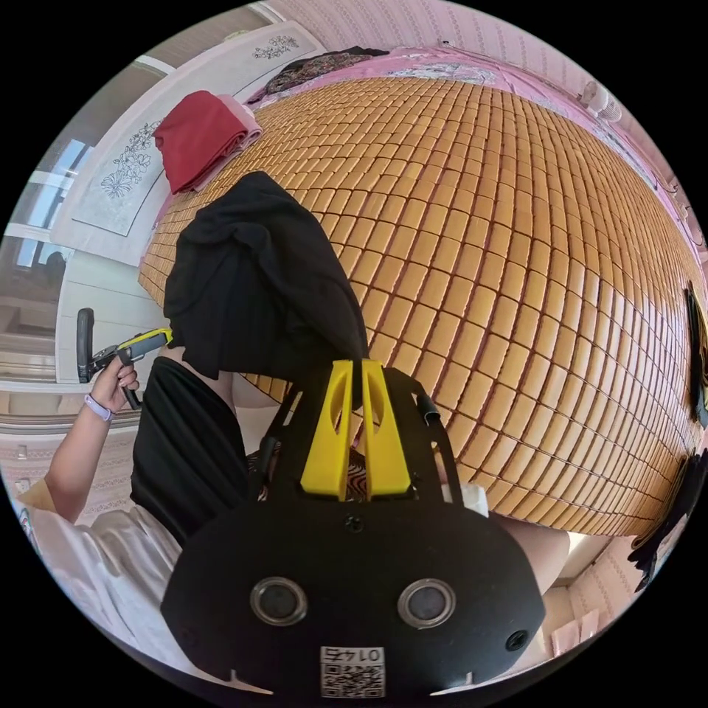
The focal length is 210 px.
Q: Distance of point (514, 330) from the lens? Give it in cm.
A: 14.4cm
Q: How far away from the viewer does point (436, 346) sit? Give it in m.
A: 0.165m
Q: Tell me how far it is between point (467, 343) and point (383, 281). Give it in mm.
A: 93mm
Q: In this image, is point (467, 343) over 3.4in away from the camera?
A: yes
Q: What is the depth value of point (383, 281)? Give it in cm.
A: 18.1cm
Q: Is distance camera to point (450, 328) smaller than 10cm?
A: no
